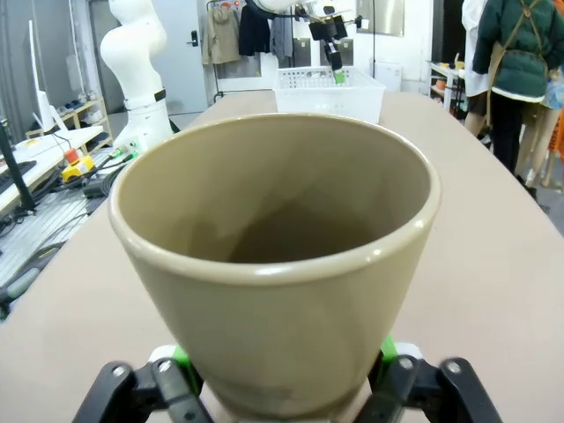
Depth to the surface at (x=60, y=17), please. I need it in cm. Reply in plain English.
The camera sees the surface at (x=60, y=17) at a depth of 216.8 centimetres.
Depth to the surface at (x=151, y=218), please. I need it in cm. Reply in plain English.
The camera sees the surface at (x=151, y=218) at a depth of 9.1 centimetres.
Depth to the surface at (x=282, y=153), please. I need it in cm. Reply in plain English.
The camera sees the surface at (x=282, y=153) at a depth of 11.7 centimetres.
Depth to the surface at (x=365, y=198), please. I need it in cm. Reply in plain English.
The camera sees the surface at (x=365, y=198) at a depth of 11.2 centimetres.
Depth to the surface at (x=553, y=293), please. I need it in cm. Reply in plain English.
The camera sees the surface at (x=553, y=293) at a depth of 21.3 centimetres.
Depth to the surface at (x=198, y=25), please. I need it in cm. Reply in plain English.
The camera sees the surface at (x=198, y=25) at a depth of 309.1 centimetres.
